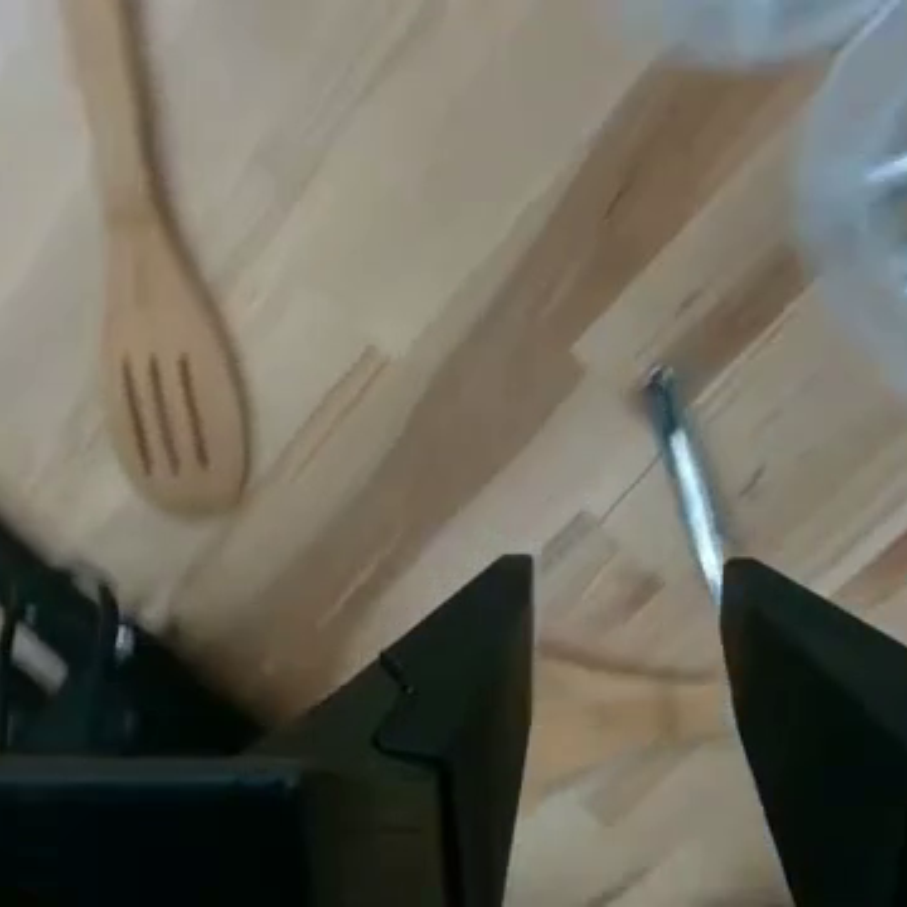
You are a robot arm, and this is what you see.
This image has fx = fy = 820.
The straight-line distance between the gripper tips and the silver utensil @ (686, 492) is 20 cm.
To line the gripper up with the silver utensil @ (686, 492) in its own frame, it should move 4 cm right and 6 cm down.
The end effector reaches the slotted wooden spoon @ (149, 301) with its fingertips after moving 17 cm left, 0 cm up and 23 cm forward.
